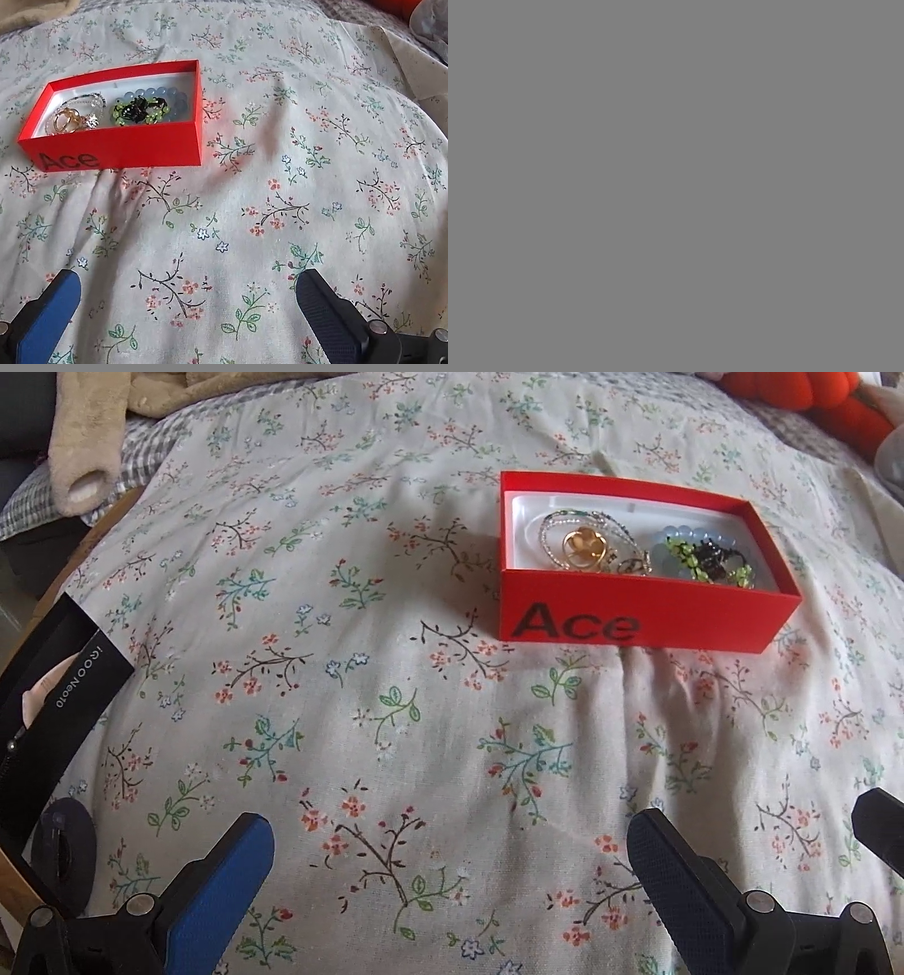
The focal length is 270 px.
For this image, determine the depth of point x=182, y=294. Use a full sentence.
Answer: Relative to the camera, point x=182, y=294 sits at a depth of 176 mm.
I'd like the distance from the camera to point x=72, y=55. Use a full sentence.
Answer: From the viewpoint of this photo, point x=72, y=55 is 406 mm away.
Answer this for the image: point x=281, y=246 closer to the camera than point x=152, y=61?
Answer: Yes
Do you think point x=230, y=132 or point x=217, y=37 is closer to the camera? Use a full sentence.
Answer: Comparing point x=230, y=132 with point x=217, y=37, the nearer to the camera is point x=230, y=132.
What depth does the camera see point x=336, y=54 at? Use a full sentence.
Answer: The distance between the lens and point x=336, y=54 is 399 mm.
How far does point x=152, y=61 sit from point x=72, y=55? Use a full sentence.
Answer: Taking depth into account, point x=72, y=55 and point x=152, y=61 are 192 mm apart.
